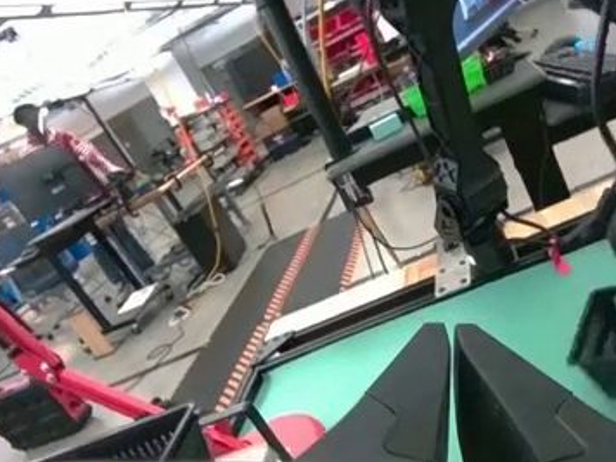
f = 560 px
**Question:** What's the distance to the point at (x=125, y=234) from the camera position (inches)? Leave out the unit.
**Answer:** 177.9

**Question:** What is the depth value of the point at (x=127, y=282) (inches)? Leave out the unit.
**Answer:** 180.2

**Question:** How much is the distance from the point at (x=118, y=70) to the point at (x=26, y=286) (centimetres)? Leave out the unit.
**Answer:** 178.8

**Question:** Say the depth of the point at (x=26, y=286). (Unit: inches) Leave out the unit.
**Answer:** 176.4

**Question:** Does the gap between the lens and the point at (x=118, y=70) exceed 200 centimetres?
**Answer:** Yes.

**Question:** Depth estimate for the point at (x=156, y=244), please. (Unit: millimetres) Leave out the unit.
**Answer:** 4682

